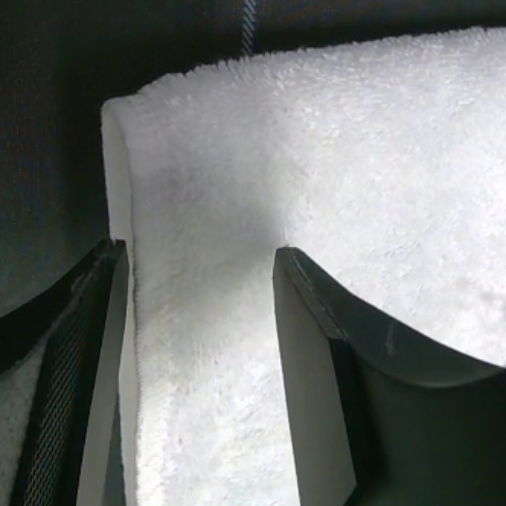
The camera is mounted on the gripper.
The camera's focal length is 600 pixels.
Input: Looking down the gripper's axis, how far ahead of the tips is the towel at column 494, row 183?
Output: The approach-axis offset between the TCP and the towel at column 494, row 183 is 0.03 m.
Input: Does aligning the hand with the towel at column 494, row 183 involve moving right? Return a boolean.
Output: true
